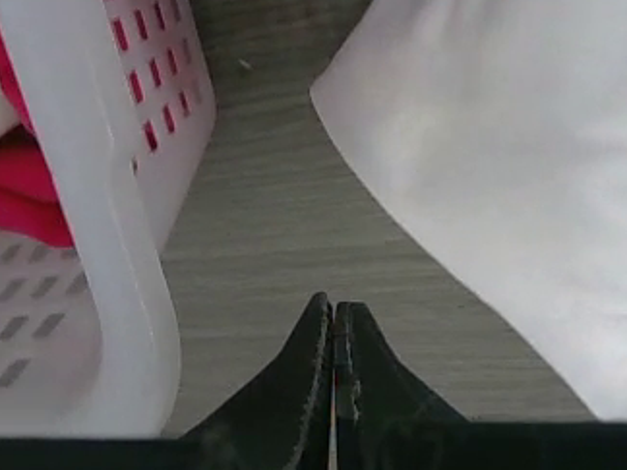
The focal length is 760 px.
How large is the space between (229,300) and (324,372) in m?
0.149

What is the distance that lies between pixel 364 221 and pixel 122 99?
4.72 inches

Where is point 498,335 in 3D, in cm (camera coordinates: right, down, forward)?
(5.5, 3.0, 22.3)

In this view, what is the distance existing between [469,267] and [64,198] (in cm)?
10.1

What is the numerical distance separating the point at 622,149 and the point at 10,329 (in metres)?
0.143

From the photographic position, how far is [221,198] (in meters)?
0.235

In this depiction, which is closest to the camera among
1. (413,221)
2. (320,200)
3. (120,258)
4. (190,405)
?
(120,258)

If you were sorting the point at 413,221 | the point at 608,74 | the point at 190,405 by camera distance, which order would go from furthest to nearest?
1. the point at 190,405
2. the point at 413,221
3. the point at 608,74

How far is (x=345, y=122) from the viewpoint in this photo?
19.4 cm

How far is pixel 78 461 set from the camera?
0.034 m

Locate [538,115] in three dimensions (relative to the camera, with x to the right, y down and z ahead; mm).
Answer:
(51, -27, 169)

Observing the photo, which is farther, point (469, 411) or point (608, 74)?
point (469, 411)

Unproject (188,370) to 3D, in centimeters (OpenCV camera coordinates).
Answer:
(-4.3, 4.7, 26.9)

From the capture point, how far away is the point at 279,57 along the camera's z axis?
8.23 inches

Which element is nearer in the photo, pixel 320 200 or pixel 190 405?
pixel 320 200

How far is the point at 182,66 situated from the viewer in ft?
0.607

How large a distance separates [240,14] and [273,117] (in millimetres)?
29

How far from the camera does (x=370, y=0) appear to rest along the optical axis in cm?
19.4

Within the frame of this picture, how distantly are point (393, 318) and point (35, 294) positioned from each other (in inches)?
4.08

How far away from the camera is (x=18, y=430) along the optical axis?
0.144 m

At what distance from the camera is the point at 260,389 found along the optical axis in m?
0.099

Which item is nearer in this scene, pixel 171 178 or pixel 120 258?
pixel 120 258

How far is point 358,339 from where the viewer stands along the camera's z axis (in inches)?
4.74
